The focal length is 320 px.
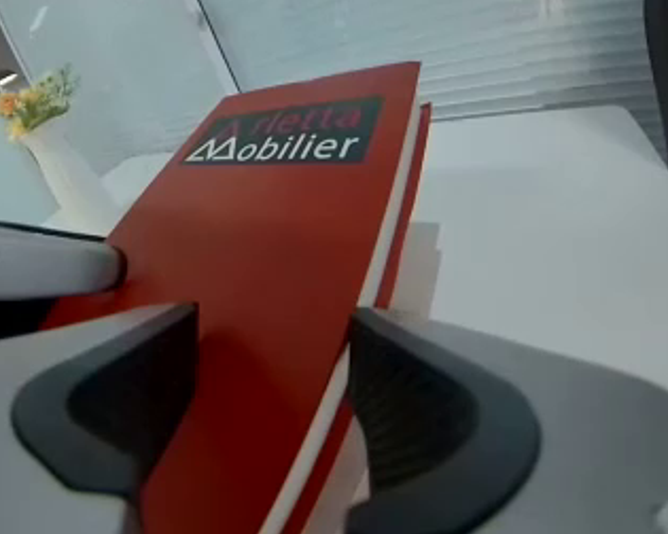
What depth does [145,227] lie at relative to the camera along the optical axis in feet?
0.488

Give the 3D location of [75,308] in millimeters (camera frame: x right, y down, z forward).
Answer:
(-122, 30, 132)

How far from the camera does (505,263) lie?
0.283 m

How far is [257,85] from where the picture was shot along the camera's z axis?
1.732 feet

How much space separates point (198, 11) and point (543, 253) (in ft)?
2.054

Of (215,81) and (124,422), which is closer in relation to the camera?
(124,422)

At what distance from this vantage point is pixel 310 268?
12.4 cm

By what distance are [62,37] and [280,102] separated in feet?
3.371

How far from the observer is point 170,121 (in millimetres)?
683

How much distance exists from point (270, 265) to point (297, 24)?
1.574ft

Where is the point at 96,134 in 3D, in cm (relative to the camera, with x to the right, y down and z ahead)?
(-84.3, -41.8, 87.0)

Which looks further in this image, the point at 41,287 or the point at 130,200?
the point at 130,200

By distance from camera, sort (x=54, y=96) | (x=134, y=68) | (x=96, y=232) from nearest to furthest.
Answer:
(x=54, y=96) < (x=96, y=232) < (x=134, y=68)

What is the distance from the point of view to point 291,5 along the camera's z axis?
0.388 metres

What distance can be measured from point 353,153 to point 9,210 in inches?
99.92

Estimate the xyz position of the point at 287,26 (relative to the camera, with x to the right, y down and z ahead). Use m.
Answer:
(-0.065, -0.389, 0.419)

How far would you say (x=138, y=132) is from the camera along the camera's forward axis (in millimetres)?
766

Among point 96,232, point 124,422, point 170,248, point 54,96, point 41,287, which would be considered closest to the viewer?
point 124,422

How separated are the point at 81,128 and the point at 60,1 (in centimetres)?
51.2

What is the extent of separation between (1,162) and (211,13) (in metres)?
2.158

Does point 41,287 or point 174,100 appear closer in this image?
point 41,287

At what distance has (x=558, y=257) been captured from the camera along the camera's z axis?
0.267 meters

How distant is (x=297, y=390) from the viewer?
0.111 metres
